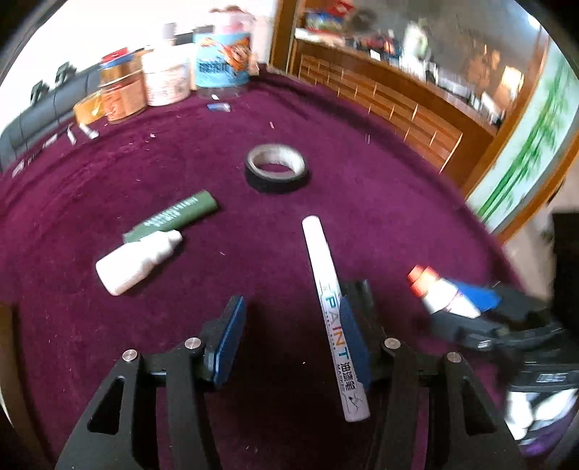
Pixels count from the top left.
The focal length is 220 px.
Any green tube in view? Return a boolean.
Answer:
True
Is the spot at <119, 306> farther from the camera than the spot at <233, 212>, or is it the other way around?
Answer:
The spot at <233, 212>.
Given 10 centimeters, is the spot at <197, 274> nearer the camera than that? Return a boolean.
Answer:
False
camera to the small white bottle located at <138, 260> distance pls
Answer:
12.3 centimeters.
